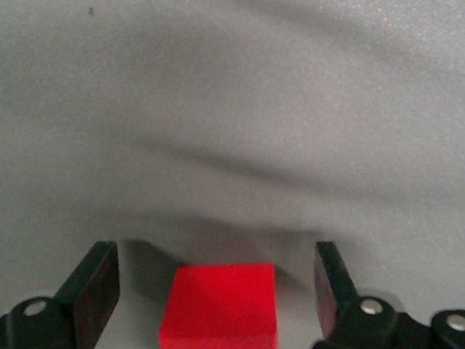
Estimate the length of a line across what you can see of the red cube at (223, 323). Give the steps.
True size ≈ 3.5 cm
Opposite edges: (162, 323), (276, 323)
Size in the image = 276 − 162 = 114 px
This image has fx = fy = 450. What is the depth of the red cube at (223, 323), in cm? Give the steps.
Distance from the camera = focal length × true size / size in the image = 450 × 3.5 / 114 = 13.8 cm
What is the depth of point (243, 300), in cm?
14.3
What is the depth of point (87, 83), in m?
0.15
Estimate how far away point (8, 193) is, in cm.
15.7
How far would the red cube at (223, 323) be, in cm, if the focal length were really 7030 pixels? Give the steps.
Distance from the camera = focal length × true size / size in the image = 7030 × 3.5 / 114 = 215.8 cm
